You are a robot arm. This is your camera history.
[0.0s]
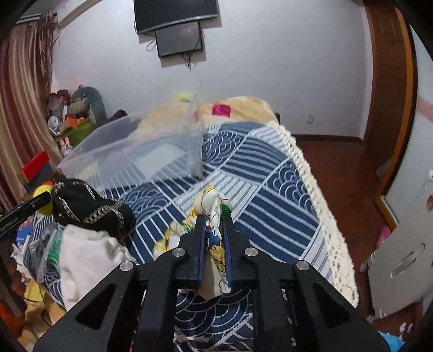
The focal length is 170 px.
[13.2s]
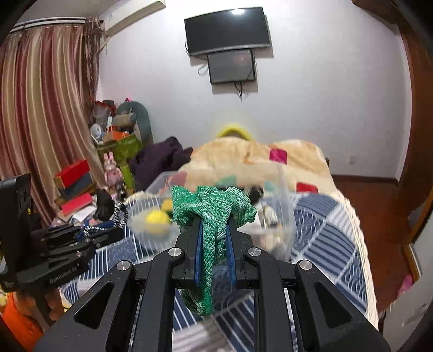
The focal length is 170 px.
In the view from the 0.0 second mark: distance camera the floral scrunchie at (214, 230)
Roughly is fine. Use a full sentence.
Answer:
From where the picture was taken, the floral scrunchie at (214, 230) is about 11 cm away.
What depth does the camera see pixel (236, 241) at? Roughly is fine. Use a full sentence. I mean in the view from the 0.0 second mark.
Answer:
The depth of pixel (236, 241) is 9 cm.
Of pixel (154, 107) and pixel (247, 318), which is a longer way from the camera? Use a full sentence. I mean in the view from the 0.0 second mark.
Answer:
Ranking pixel (154, 107) and pixel (247, 318) by depth, the farther comes out as pixel (154, 107).
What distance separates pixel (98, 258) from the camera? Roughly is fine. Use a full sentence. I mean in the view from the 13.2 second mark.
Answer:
From where the picture was taken, pixel (98, 258) is about 27 cm away.
